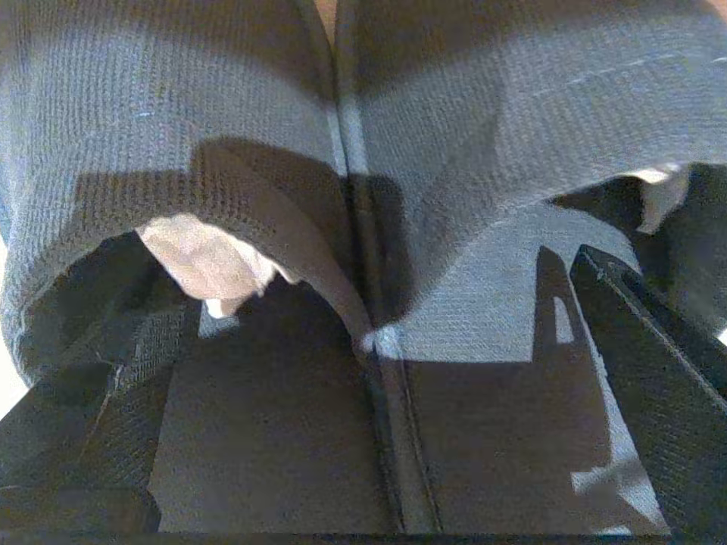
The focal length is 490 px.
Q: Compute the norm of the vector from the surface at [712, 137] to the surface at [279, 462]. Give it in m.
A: 0.121 m
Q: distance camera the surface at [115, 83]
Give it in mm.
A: 91 mm
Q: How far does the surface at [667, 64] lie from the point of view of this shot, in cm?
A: 9.4 cm
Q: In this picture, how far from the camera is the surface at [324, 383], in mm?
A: 130 mm
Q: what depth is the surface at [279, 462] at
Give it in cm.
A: 12.8 cm
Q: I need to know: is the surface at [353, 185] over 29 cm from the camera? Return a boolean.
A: false
